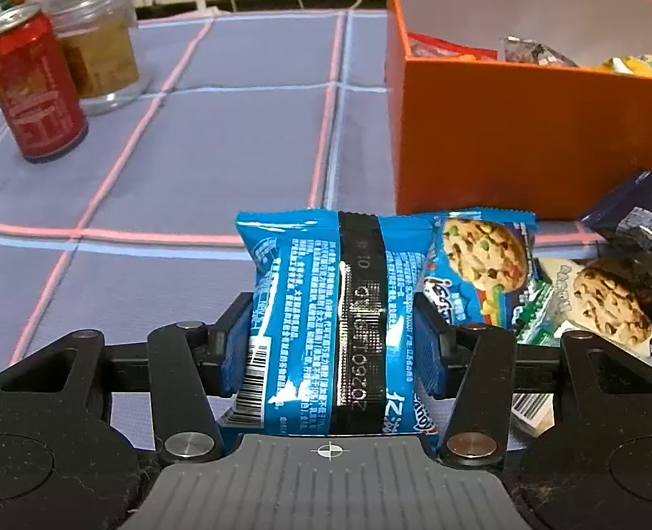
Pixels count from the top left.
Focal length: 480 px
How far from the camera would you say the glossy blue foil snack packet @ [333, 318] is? 13.1 centimeters
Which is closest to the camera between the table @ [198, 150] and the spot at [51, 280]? the spot at [51, 280]
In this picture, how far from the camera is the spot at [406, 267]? 14.2 centimeters
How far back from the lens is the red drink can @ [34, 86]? 28.2 centimeters
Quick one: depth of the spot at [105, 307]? 24.2 centimeters
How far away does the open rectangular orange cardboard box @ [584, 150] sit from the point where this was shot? 22.0 centimeters
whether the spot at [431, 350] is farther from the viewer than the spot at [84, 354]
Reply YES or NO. YES
